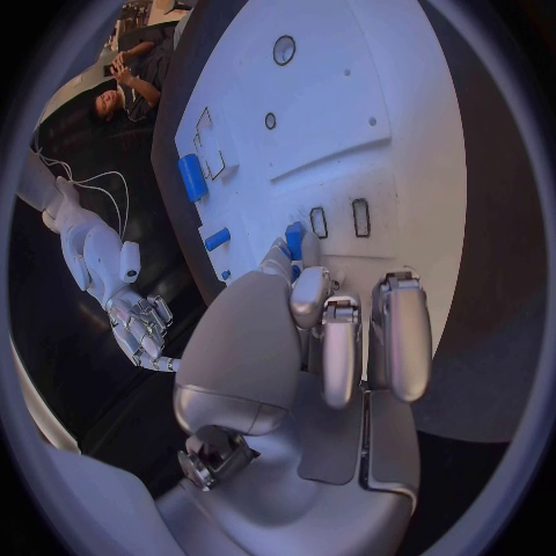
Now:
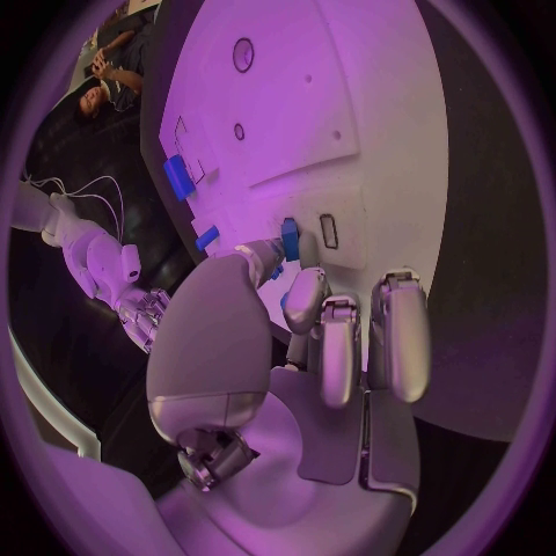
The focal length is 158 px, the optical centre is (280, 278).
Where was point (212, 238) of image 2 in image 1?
[221, 241]
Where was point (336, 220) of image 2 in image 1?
[370, 205]
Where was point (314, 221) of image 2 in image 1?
[345, 208]
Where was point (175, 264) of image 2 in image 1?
[173, 284]
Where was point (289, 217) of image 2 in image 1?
[316, 207]
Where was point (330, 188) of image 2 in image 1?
[364, 172]
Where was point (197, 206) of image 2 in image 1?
[207, 210]
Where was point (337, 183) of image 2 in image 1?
[370, 169]
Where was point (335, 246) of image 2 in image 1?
[366, 234]
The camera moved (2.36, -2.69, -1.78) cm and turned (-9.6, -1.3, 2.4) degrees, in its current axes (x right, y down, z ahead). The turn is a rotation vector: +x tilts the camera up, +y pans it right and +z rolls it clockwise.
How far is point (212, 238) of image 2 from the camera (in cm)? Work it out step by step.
Match in image 1: (221, 241)
Lens distortion: too large to triangulate
Depth ~ 23.2 cm
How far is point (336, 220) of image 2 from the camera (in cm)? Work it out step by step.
Match in image 1: (370, 205)
Lens distortion: too large to triangulate
Depth ~ 10.5 cm
